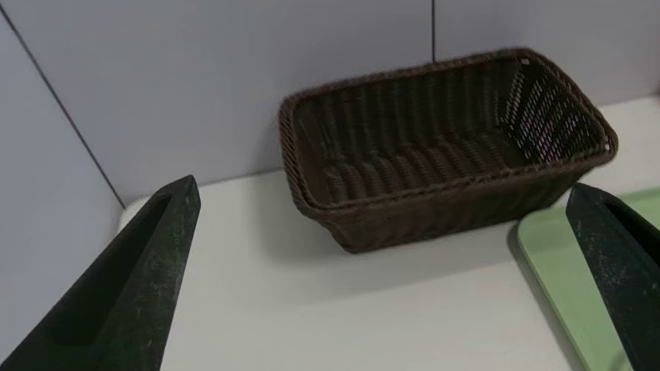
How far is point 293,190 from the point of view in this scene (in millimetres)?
442

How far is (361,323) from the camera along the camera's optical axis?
44.9cm

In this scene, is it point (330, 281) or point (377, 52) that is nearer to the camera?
point (330, 281)

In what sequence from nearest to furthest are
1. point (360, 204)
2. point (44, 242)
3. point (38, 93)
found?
point (360, 204) → point (44, 242) → point (38, 93)

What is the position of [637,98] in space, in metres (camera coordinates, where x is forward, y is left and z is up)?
(0.631, -0.396, 0.112)

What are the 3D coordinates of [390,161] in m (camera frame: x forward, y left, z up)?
(0.595, -0.072, 0.028)

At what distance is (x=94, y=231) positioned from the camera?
55.7 cm

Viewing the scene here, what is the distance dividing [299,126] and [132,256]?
45.8 centimetres

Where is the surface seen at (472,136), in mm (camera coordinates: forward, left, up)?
(604, -173, 59)

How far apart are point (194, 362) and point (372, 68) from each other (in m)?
0.355

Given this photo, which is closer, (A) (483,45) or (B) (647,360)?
(B) (647,360)

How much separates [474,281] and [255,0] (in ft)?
1.128

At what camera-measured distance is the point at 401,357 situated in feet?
1.372

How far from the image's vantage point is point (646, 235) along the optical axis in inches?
3.75

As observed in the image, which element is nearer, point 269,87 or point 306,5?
point 306,5

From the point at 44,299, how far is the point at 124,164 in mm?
207

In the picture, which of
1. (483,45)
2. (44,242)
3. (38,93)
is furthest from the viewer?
(483,45)

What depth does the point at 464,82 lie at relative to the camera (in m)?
0.567

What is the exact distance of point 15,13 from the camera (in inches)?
18.69

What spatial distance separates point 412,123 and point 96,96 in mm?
350

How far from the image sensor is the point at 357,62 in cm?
55.3

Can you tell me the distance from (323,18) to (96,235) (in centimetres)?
34.4

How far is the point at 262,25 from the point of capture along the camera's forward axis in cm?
51.3
